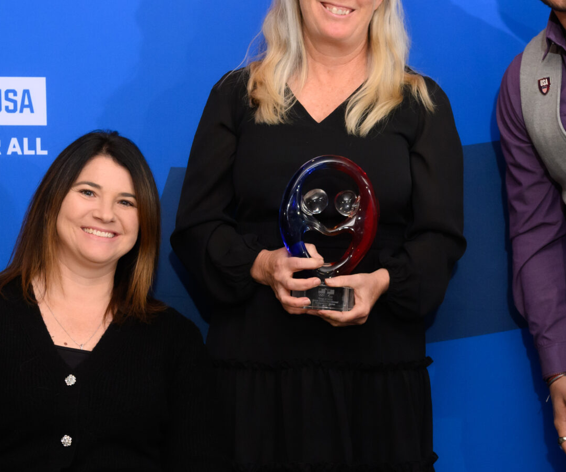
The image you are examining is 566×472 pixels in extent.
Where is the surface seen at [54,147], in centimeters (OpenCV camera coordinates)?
(-51, -20, 247)

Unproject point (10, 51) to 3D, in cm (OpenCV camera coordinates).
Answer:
(-61, -41, 246)

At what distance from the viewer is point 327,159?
2.04 meters

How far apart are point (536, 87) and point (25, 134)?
3.71ft

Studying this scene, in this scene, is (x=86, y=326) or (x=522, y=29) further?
(x=522, y=29)

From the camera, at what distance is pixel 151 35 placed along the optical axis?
97.5 inches

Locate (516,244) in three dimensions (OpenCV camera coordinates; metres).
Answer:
(0.52, 0.02, 2.36)

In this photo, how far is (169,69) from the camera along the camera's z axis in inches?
97.6

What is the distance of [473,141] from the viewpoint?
8.18ft

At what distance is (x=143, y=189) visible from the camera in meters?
2.11

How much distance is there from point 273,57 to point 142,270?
1.75ft

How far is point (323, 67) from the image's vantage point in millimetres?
2283

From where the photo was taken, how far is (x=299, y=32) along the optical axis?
2280 mm

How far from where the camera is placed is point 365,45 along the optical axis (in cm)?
230

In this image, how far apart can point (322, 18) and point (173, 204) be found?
22.4 inches

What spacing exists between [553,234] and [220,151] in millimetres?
741

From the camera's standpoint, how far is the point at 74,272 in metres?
2.10

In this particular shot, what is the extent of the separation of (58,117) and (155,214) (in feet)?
1.59

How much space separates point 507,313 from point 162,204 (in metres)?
0.84
